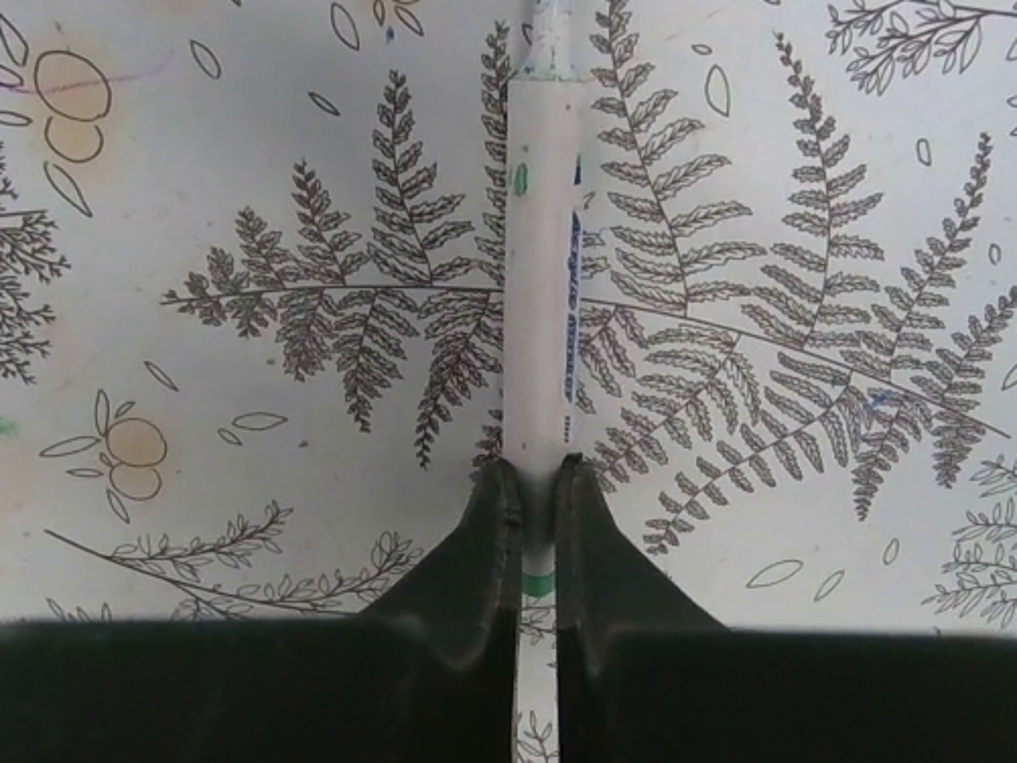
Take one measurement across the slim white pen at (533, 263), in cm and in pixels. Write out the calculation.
True span ≈ 1.2 cm
Edges: (506, 263), (577, 265)
Span in the image = √((577 − 506)² + (265 − 263)²) = 71 px
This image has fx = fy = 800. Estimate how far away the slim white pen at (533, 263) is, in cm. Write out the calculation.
Depth = focal length × true span ÷ span in the image = 800 × 1.2 ÷ 71 = 13.5 cm
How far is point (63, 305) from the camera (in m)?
0.13
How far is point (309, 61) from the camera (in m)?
0.12
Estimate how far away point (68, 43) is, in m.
0.12
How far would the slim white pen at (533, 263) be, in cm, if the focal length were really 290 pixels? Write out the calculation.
Depth = focal length × true span ÷ span in the image = 290 × 1.2 ÷ 71 = 4.9 cm
